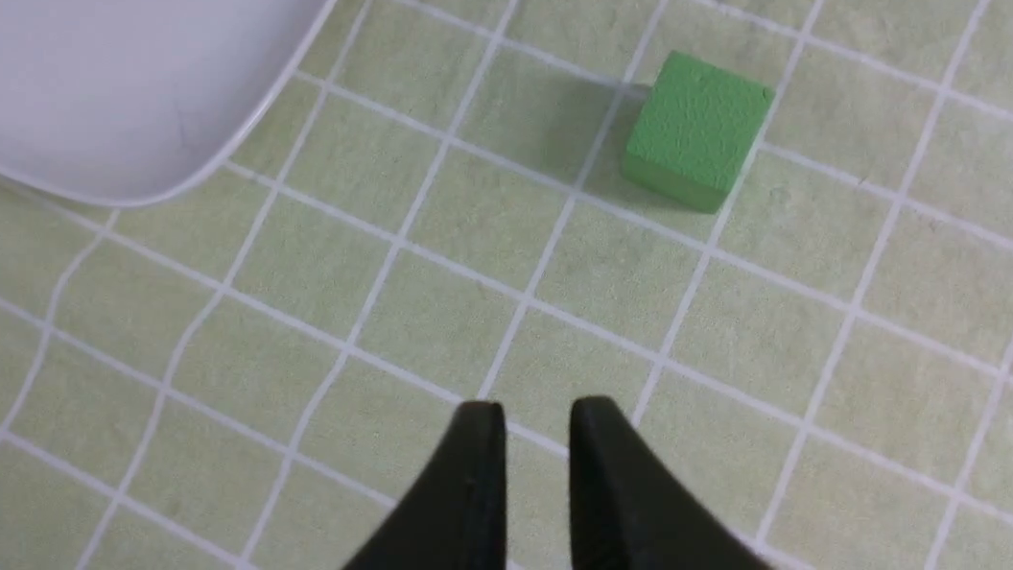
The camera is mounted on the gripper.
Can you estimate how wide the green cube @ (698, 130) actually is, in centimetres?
3.5 cm
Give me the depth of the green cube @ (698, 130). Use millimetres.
267 mm
